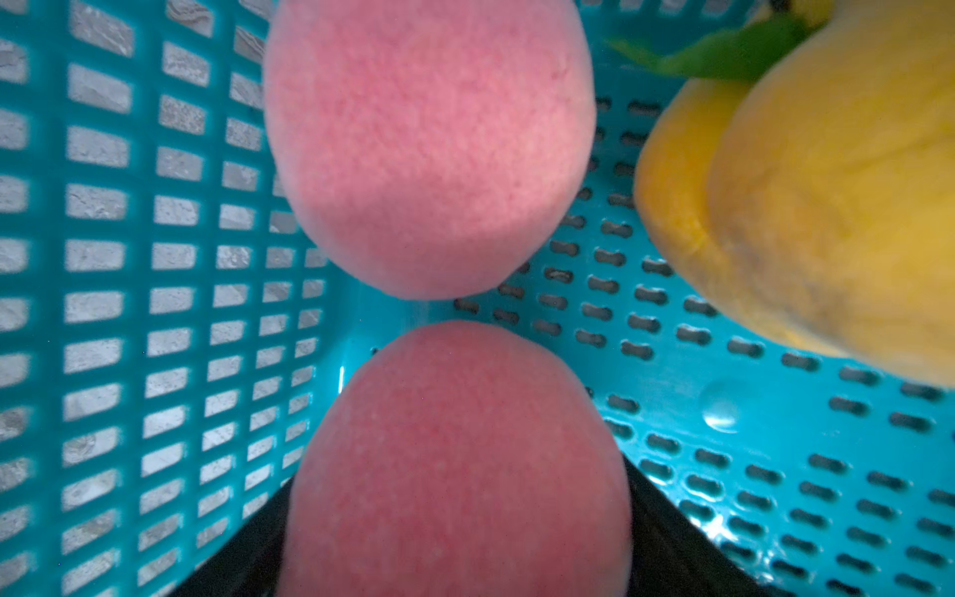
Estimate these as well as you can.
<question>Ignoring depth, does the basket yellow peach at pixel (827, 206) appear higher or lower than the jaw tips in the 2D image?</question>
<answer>higher</answer>
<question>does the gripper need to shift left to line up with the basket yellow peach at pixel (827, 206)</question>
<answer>nope</answer>
